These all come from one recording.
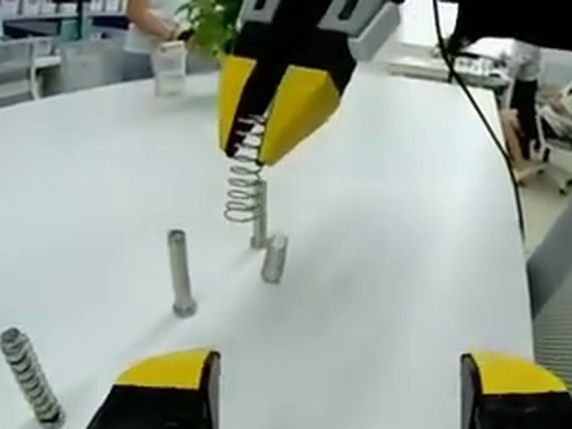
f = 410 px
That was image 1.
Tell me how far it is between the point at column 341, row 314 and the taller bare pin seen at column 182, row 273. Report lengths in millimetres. About 107 mm
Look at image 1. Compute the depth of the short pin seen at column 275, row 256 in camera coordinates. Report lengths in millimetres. About 319 mm
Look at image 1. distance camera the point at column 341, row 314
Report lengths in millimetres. About 269 mm
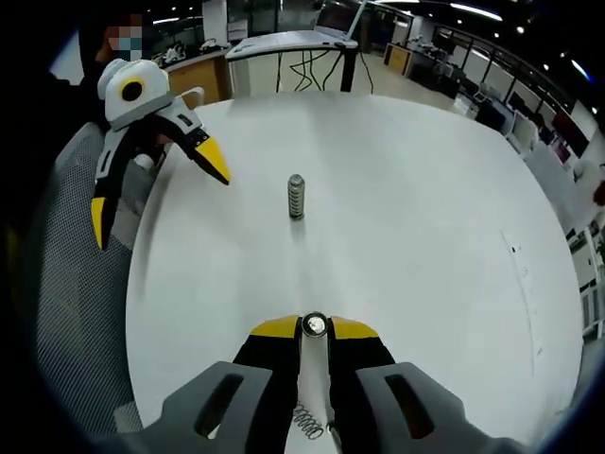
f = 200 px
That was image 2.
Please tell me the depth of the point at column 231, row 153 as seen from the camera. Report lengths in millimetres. About 278 mm
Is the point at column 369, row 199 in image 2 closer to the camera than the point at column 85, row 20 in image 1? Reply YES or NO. YES
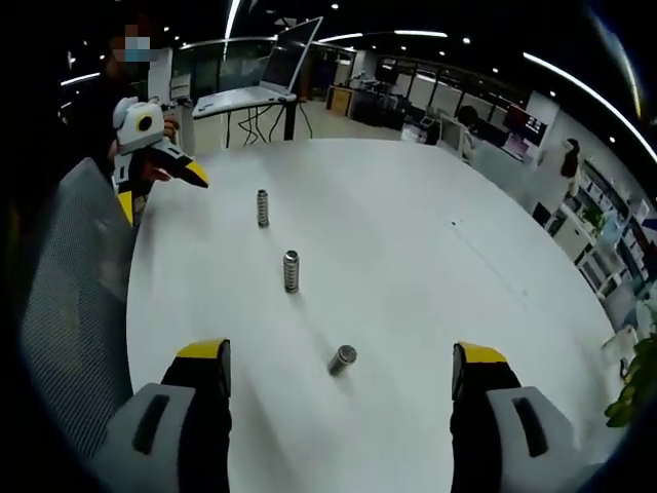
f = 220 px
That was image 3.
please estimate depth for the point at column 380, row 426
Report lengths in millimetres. About 149 mm
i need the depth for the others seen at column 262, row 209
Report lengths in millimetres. About 288 mm
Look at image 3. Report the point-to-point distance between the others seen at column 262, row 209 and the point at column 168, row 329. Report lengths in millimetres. About 202 mm
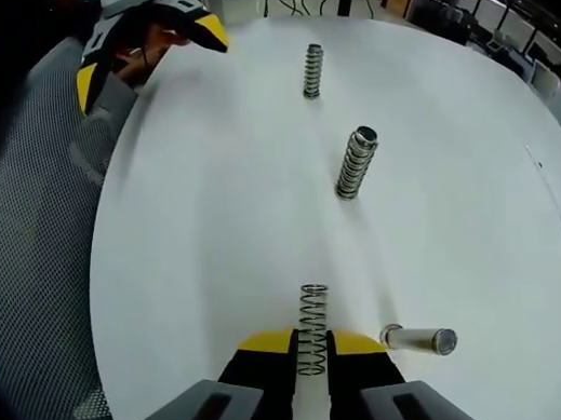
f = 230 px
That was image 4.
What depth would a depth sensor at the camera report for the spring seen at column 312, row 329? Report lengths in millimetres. About 117 mm
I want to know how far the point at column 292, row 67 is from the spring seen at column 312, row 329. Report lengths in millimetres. About 281 mm
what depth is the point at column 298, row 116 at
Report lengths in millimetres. About 199 mm
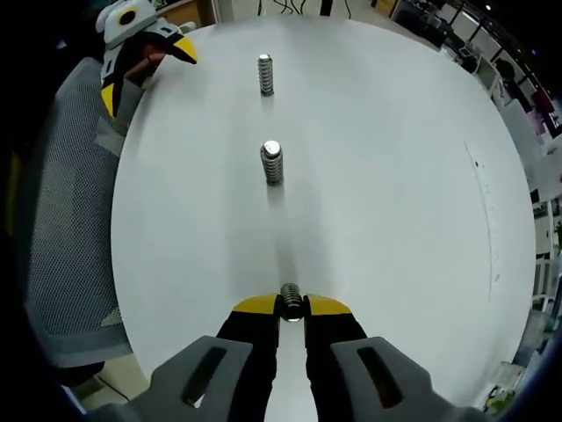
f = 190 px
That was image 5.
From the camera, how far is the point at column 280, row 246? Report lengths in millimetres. About 162 mm
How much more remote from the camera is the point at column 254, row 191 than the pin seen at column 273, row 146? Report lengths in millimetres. About 54 mm
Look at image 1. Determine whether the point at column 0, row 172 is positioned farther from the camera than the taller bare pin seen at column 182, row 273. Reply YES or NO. YES
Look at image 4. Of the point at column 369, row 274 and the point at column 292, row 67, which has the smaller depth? The point at column 369, row 274
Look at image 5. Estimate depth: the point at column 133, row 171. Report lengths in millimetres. About 174 mm
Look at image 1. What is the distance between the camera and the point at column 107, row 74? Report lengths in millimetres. About 2858 mm
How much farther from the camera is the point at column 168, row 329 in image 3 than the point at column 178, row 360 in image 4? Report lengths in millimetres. 62 mm
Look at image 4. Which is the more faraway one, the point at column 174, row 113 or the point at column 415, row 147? The point at column 174, row 113
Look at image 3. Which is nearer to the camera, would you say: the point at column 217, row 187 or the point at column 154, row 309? The point at column 154, row 309
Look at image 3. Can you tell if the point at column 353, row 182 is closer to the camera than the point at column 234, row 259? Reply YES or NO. NO
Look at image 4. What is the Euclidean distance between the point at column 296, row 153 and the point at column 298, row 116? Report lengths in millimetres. About 48 mm
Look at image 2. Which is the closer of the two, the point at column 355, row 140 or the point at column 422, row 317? The point at column 422, row 317
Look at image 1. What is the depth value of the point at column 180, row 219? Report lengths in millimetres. About 391 mm
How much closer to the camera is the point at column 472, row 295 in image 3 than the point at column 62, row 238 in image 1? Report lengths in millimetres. 58 mm
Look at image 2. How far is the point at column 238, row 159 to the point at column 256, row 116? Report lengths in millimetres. About 139 mm
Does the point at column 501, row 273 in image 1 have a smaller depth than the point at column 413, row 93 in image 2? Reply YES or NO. YES
